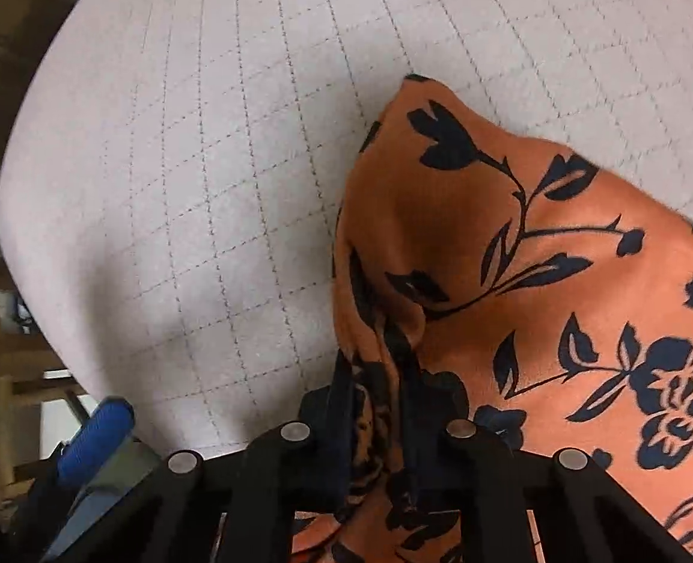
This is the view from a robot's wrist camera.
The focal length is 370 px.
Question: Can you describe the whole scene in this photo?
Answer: A piece of orange fabric with a dark floral print lies bunched up on a pale surface with a stitched grid pattern. Black gripper fingers with round grey dots reach in from the bottom edge around the fabric. At the lower left there is a blue-tipped object, with some wooden-looking pieces in the background.

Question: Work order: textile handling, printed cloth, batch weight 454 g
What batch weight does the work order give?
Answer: 454 g

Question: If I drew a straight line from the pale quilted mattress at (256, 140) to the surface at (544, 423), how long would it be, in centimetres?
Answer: 19

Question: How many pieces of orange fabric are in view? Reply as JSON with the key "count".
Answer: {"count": 1}

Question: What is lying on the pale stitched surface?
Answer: Floral-patterned cloth

